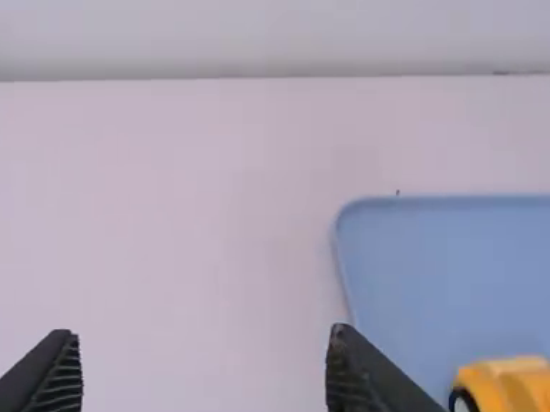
the black wheel at (465, 409) camera range (inches): 12
L/R of the black wheel at (465, 409) w.r.t. gripper: right
